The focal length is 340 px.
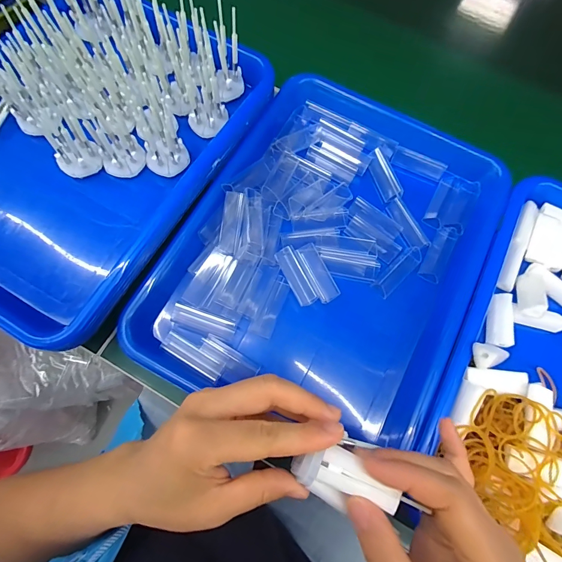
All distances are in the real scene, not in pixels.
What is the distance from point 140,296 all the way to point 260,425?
0.154 m

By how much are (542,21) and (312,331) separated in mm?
1586

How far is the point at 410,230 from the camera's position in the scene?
0.327 metres

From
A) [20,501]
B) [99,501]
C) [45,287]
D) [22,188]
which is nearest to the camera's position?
[99,501]

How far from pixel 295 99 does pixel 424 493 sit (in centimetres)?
35.4

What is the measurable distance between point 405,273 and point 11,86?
39.0cm

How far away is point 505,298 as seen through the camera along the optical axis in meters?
0.297

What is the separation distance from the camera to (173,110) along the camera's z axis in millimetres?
330

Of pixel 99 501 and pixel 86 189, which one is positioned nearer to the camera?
pixel 99 501

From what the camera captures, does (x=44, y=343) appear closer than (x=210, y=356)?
Yes

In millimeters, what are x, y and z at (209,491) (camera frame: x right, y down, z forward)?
(-40, 119, 189)

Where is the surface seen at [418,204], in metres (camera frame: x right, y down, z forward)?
(0.138, -0.077, 0.339)

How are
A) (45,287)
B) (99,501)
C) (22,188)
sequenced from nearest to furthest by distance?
(99,501), (45,287), (22,188)

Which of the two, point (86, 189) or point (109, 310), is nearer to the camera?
point (109, 310)

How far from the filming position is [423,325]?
30.2 cm

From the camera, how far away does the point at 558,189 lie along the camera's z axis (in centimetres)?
32.3

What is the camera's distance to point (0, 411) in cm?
62.6

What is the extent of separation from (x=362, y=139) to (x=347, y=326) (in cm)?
19.9

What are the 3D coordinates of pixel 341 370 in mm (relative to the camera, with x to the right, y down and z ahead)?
(53, 79, 297)

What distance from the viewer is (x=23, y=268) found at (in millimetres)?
277

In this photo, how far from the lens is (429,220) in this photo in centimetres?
33.4

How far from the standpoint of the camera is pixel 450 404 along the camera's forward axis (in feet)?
0.859

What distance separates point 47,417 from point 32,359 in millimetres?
139
